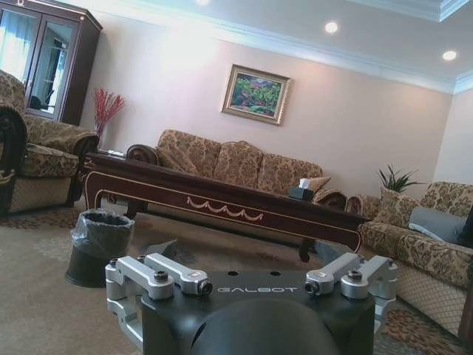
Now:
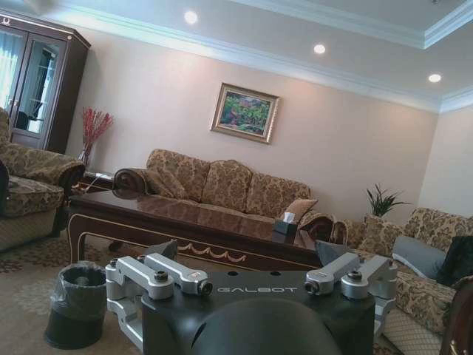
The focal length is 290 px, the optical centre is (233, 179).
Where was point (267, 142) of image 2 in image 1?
[278, 123]
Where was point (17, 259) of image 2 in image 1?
[34, 220]
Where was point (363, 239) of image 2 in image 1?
[379, 212]
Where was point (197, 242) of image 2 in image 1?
[214, 201]
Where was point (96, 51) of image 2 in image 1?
[107, 34]
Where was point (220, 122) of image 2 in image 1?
[231, 104]
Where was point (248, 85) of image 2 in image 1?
[259, 66]
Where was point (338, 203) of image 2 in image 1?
[349, 185]
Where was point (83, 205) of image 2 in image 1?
[101, 162]
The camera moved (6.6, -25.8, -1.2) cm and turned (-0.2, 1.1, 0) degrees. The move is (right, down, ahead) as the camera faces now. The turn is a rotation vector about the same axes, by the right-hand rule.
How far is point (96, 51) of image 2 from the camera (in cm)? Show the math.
In image 1: (107, 34)
Lens distortion: small
Without the rotation = (107, 34) rotated by (0.2, -1.1, 0) degrees = (100, 31)
Disparity in y = 31 - 51 = -20 px
Pixels from centre = 31 - 179 = -148 px
Depth = (focal length * move down - pixels from centre * move ahead) / disparity = (290 * (-25.8) - (-148) * (-1.2)) / (-20) = (-7482 - 177.6) / (-20) = -7659.6 / (-20) = 383.0 cm
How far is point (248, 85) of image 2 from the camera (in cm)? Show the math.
In image 1: (259, 66)
Lens distortion: small
Without the rotation = (259, 66) rotated by (0.2, -1.1, 0) degrees = (253, 65)
Disparity in y = 65 - 85 = -20 px
Pixels from centre = 65 - 179 = -114 px
Depth = (focal length * move down - pixels from centre * move ahead) / disparity = (290 * (-25.8) - (-114) * (-1.2)) / (-20) = (-7482 - 136.8) / (-20) = -7618.8 / (-20) = 380.9 cm
